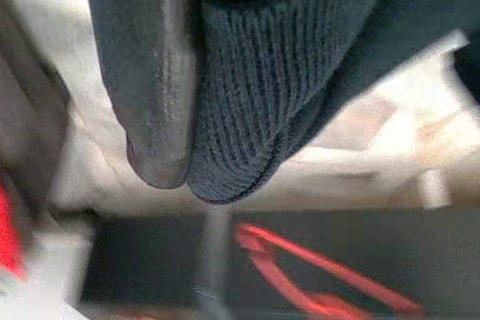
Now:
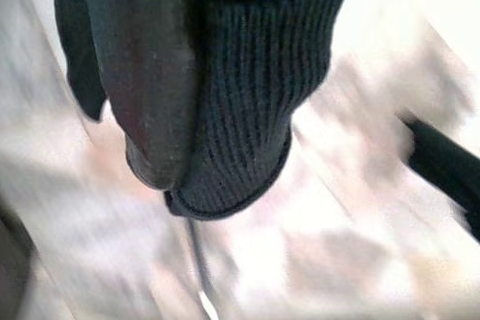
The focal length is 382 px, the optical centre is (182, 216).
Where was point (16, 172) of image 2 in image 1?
[48, 19]
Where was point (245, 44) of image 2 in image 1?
on the gripper
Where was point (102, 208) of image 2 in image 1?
hidden
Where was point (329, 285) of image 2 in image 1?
[337, 137]
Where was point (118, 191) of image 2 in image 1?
hidden
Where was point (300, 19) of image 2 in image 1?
on the gripper
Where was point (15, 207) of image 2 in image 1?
[49, 54]
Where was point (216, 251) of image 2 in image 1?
hidden
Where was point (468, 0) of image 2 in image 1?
out of view
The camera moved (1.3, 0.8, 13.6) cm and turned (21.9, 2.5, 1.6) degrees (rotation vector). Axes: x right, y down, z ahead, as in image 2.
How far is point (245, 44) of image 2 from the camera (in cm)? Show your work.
Match in image 1: it moves with the camera, so can't triangulate
Estimated depth ≈ 7.1 cm
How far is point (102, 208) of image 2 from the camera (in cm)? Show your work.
Match in image 1: hidden, so can't triangulate
Estimated depth ≈ 98.2 cm
